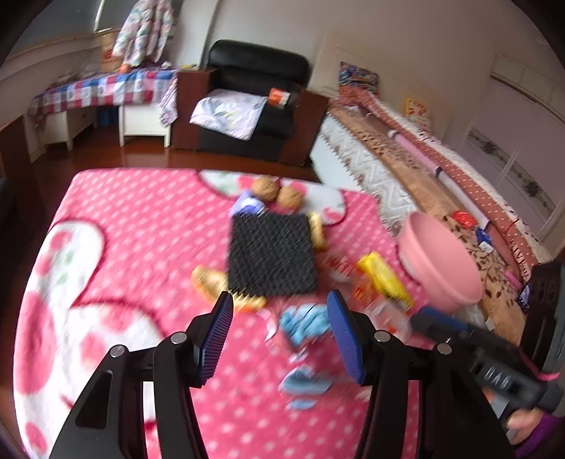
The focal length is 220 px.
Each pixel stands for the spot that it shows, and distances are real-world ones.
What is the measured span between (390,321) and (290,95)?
157.7 centimetres

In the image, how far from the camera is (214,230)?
0.24m

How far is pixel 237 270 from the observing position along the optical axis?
18.1 centimetres

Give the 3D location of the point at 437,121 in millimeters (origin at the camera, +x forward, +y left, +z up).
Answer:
(1847, -1781, 1270)

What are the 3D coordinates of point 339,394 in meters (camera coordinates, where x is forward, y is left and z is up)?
(0.131, -0.044, -0.126)

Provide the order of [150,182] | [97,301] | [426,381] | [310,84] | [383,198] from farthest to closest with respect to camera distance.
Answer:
[310,84]
[383,198]
[150,182]
[97,301]
[426,381]

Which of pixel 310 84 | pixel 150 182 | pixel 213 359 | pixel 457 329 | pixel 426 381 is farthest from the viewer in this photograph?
pixel 310 84

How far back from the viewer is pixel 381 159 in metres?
0.79

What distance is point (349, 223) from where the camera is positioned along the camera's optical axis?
1.100ft

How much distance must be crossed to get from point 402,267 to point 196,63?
192.7 centimetres

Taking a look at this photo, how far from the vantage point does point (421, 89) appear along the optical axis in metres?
1.59

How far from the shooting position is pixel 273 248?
196 mm

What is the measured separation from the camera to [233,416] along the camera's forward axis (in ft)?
0.39

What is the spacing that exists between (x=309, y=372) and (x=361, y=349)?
10.2cm

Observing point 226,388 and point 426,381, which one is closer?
point 426,381

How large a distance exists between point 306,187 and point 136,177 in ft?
0.86

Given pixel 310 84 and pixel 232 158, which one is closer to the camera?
pixel 232 158

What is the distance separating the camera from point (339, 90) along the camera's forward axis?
153.7 centimetres

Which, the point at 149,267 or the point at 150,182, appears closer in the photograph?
the point at 149,267

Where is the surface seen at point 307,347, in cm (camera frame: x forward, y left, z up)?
(18.0, -2.3, -10.8)

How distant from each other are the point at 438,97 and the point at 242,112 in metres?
2.17

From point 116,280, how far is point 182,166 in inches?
46.40

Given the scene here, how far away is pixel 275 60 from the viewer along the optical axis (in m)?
1.35
